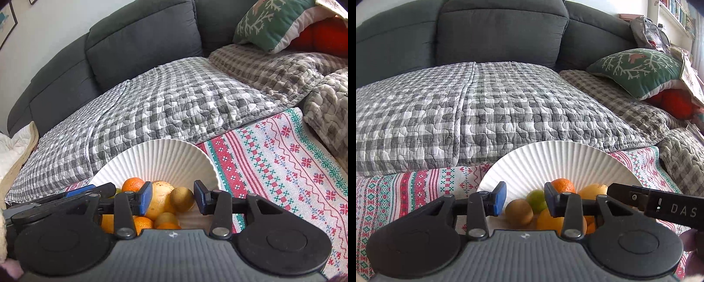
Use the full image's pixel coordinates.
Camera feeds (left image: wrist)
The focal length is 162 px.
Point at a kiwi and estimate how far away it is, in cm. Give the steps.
Position in the image: (181, 199)
Opposite edges: (179, 186), (185, 212)
Size in the image = sqrt((185 - 179)^2 + (212 - 186)^2) = 27 px
Actual size: about 2.6 cm
Depth = focal length * actual size / size in the image = 162 * 2.6 / 27 = 15.6 cm
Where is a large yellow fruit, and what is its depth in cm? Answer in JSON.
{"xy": [162, 199], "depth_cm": 16.1}
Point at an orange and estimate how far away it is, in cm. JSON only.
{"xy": [132, 184], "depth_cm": 20.0}
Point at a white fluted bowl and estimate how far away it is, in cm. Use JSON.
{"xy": [156, 156], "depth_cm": 23.1}
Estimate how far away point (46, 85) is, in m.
0.720
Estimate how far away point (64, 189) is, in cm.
31.0
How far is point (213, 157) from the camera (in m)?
0.210
